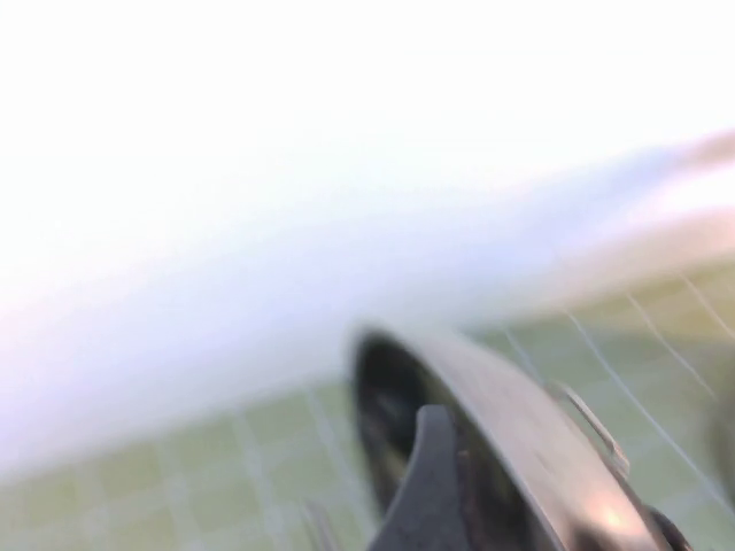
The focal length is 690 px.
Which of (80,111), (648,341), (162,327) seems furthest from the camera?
(648,341)

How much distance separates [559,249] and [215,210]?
26.0 centimetres

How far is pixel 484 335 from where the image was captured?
55.6cm

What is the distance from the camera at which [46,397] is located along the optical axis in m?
0.442

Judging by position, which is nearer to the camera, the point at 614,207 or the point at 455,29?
the point at 455,29

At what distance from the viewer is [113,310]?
41.0 cm

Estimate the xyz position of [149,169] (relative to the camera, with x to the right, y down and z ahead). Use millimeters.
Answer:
(-106, -58, 346)

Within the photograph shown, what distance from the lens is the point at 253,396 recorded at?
50.9cm

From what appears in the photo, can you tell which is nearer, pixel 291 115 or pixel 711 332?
pixel 291 115

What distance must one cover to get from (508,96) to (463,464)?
13.16 inches

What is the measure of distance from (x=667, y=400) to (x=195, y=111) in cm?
38.0

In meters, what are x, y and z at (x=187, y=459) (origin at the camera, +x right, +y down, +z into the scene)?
(-0.123, 0.124, 0.491)

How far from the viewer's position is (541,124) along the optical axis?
41.6cm

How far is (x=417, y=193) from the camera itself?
0.420m

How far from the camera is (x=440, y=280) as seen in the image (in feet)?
1.591

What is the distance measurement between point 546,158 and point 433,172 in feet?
0.258

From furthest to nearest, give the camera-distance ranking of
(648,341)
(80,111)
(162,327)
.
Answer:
(648,341), (162,327), (80,111)

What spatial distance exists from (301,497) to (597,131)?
0.304m

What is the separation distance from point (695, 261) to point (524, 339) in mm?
162

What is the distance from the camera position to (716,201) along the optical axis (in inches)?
20.93

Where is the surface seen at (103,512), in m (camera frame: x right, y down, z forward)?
(-0.173, 0.152, 0.466)

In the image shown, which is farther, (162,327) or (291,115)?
(162,327)

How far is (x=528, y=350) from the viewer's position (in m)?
0.542
